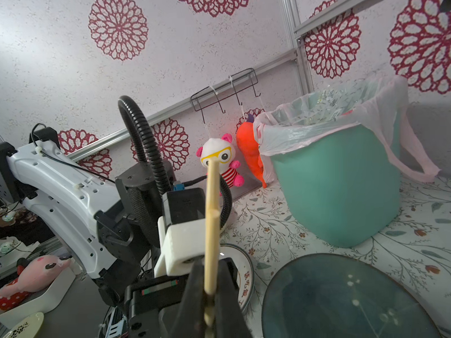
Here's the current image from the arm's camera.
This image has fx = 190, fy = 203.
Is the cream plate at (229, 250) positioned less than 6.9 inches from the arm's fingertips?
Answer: no
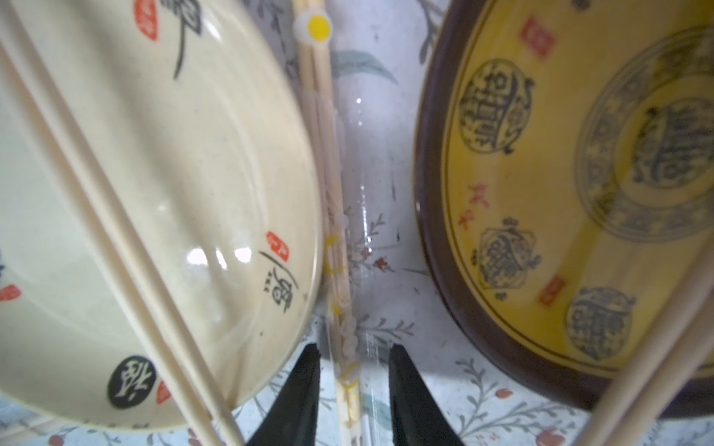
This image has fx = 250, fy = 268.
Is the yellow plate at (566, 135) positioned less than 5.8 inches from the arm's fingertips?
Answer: yes
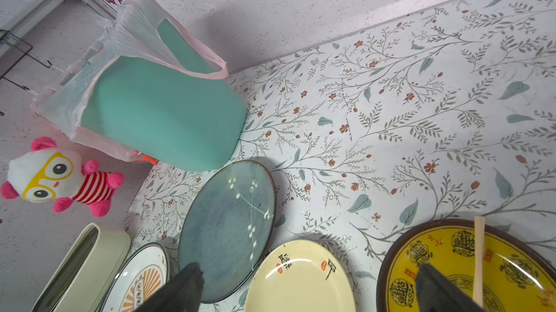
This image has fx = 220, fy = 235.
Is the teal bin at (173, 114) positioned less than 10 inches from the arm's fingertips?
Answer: no
